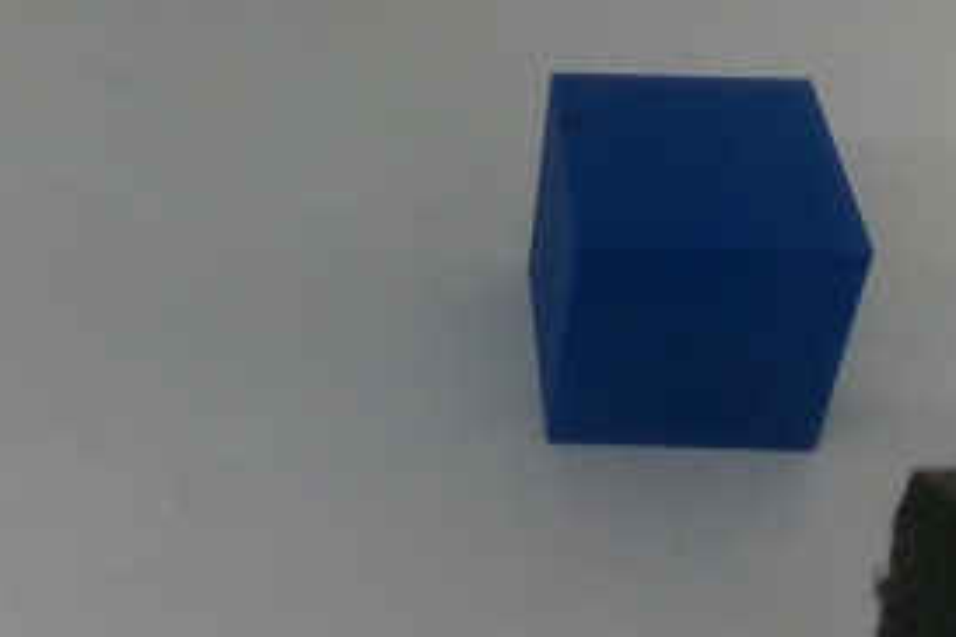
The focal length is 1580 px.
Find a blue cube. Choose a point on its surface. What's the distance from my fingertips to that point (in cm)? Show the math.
Where the fingertips would meet: pixel (418, 569), depth: about 11.9 cm
Blue cube: pixel (698, 232), depth: about 27.3 cm
Ahead = object depth - fingertip depth = 27.3 - 11.9 = 15.4 cm
Right of the fingertips: about 5.7 cm
Down from the fingertips: about -1.7 cm
Distance = sqrt(ahead^2 + right^2 + down^2) = sqrt(15.4^2 + 5.7^2 + (-1.7)^2) = 16.5 cm
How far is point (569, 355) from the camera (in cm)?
29.0
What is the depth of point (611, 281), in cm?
27.6
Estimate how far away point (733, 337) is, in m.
0.285
